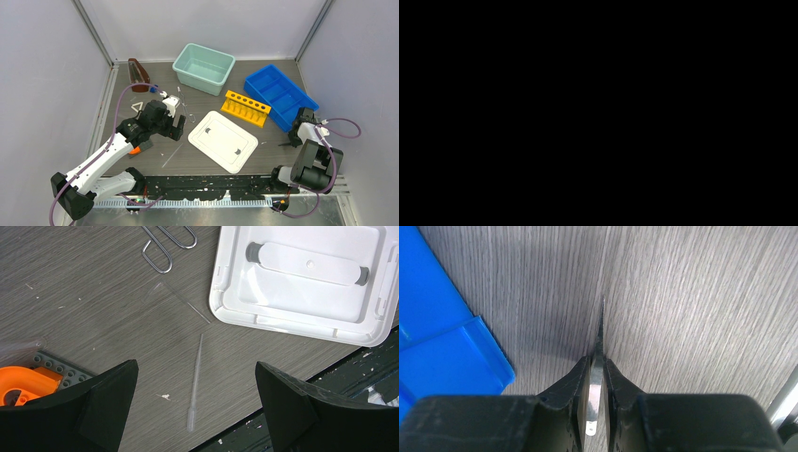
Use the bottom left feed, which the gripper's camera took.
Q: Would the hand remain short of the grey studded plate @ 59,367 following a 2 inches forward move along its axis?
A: Yep.
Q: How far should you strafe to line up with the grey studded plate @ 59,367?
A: Left: 7.7 inches.
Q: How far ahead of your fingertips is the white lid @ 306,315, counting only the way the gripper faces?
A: About 5.9 inches.
